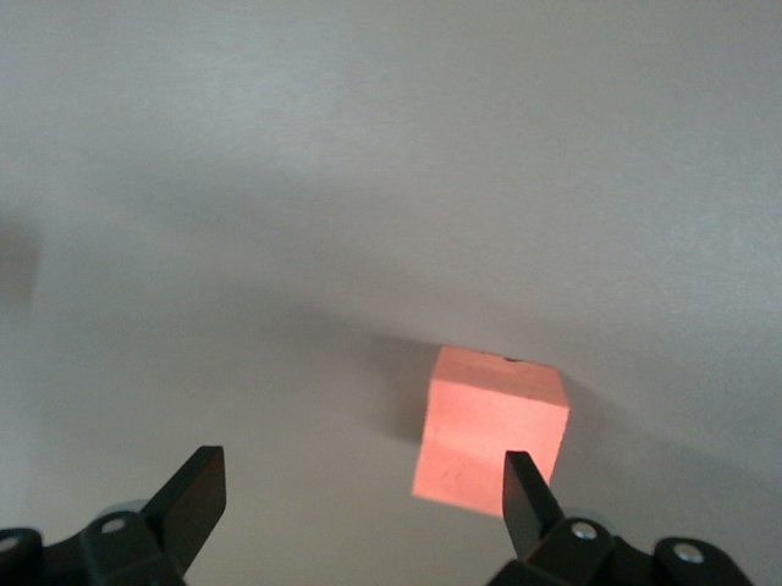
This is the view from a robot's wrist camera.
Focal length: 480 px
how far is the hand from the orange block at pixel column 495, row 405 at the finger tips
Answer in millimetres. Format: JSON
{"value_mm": 72}

